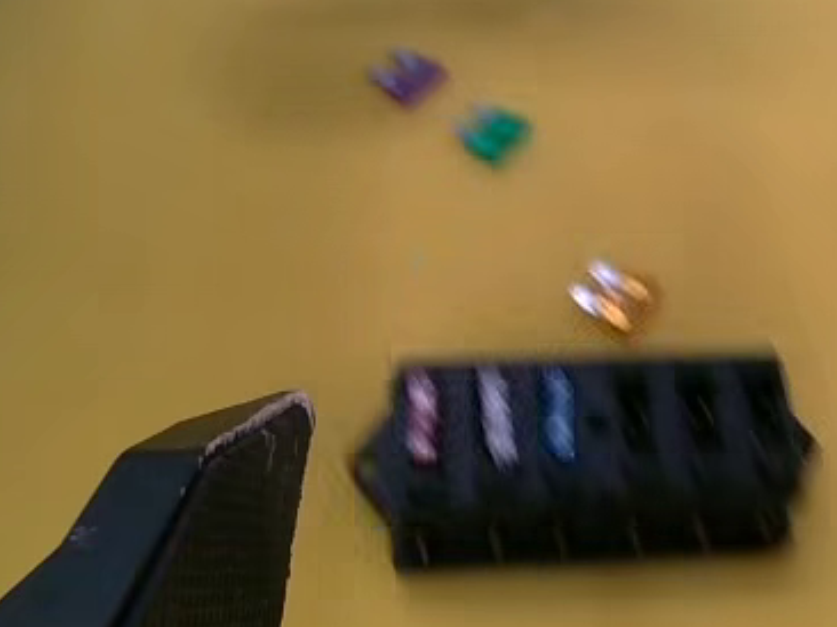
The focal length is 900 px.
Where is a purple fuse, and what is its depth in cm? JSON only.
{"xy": [412, 74], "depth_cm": 27.0}
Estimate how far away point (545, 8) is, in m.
0.29
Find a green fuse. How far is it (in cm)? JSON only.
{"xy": [495, 131], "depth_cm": 26.1}
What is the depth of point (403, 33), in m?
0.28
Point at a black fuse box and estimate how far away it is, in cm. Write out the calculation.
Position in the image: (682, 458)
Edge pixels: (353, 467), (808, 454)
Size in pixels = √((808 - 353)² + (467 - 454)²) = 455 px
Real size ≈ 10.3 cm
Distance = focal length · real size / size in pixels = 900 · 10.3 / 455 = 20.4 cm
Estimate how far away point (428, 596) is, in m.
0.20
